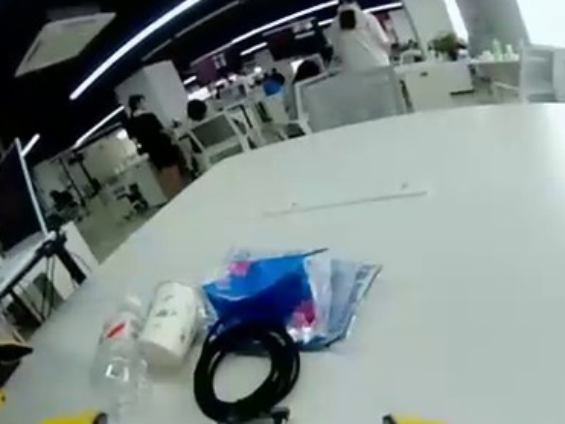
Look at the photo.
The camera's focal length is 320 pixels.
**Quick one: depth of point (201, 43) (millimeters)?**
5214

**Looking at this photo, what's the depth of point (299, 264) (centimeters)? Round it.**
29

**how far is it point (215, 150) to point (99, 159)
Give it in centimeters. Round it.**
310

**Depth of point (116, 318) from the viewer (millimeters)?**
331

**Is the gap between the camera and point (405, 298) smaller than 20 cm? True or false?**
False.

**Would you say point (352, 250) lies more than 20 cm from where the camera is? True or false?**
True.

